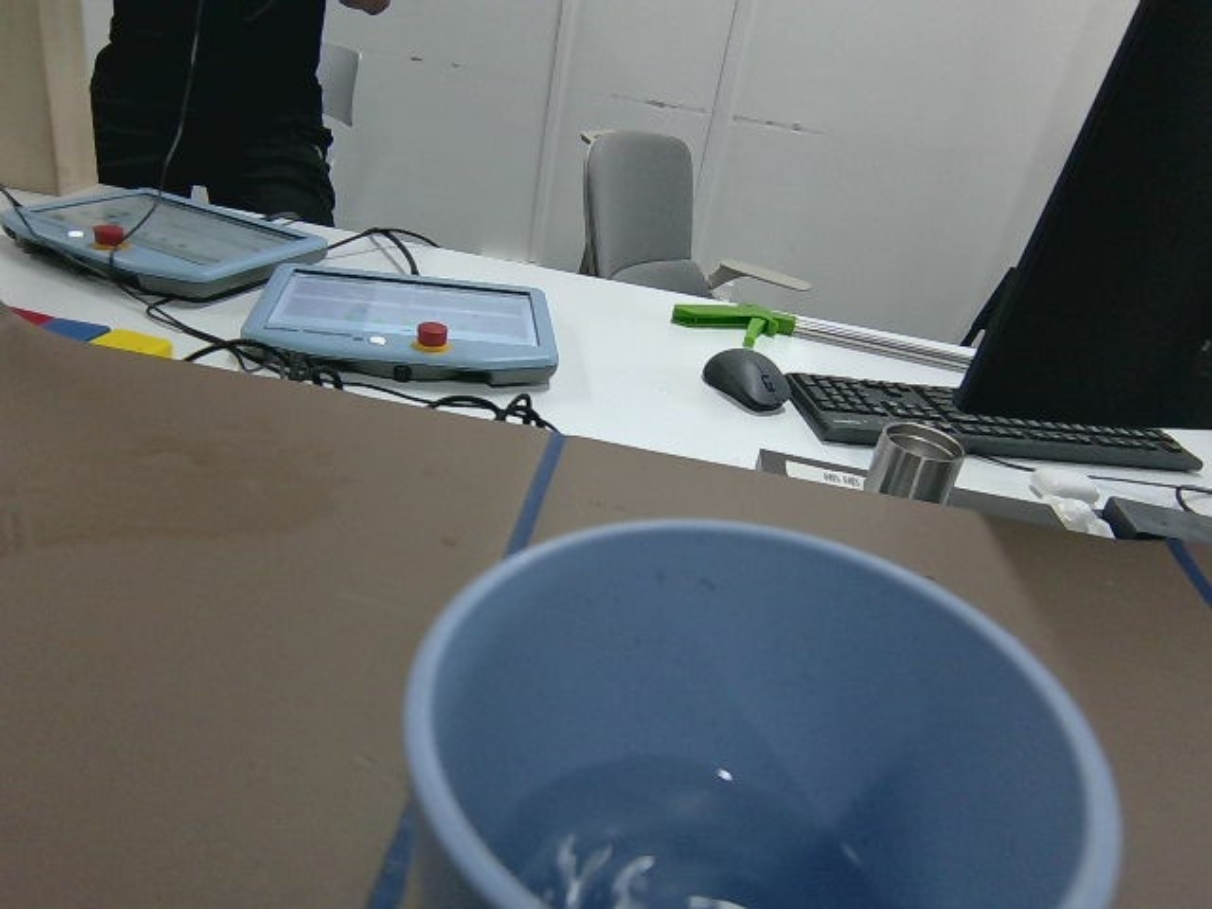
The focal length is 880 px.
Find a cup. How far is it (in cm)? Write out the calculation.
Pixel: (919, 459)
Edge pixels: (875, 452), (956, 471)
Size in pixels = √((956 - 875)² + (471 - 452)²) = 83 px
Actual size ≈ 5.3 cm
Distance = focal length · actual size / size in pixels = 880 · 5.3 / 83 = 56.2 cm
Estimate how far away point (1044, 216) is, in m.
0.541
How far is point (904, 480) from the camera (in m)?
0.590
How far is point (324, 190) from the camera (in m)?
1.532
